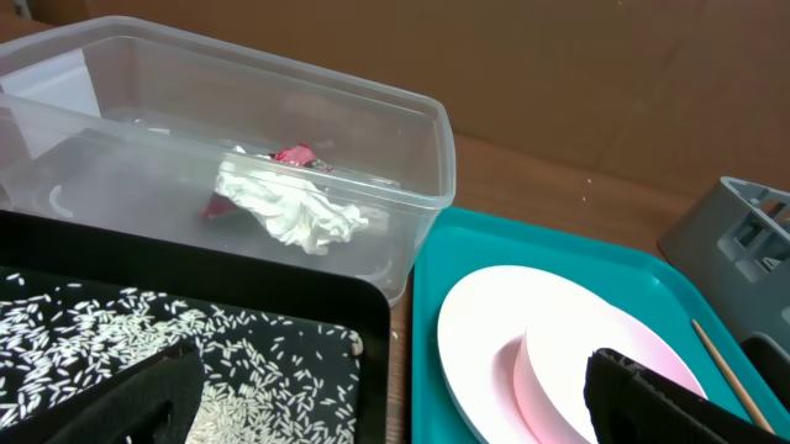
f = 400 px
Tell me the sideways offset of the plates at (x=542, y=345) relative to the end effector. Use millimetres. right 92
How far past the fingertips, in the pointing direction, is the plates at (x=542, y=345)? Use millimetres. Digits only. 120
